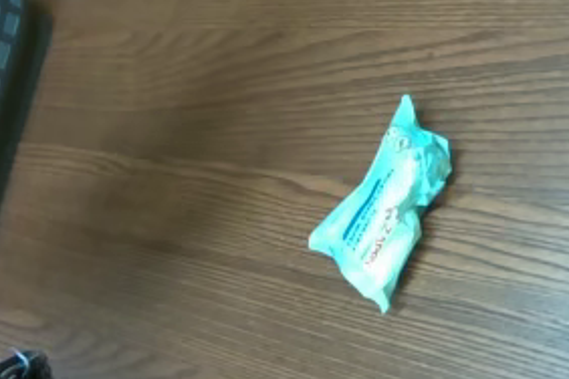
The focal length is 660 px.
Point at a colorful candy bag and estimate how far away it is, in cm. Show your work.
Pixel: (368, 232)
Edge pixels: (346, 277), (439, 138)
Apparent size = √((439 − 346)² + (277 − 138)²) = 167 px
Physical size ≈ 11.4 cm
Distance = focal length × physical size ÷ apparent size = 660 × 11.4 ÷ 167 = 45.1 cm
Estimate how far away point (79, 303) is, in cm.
59.0
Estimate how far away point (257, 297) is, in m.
0.507
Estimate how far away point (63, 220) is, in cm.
62.6
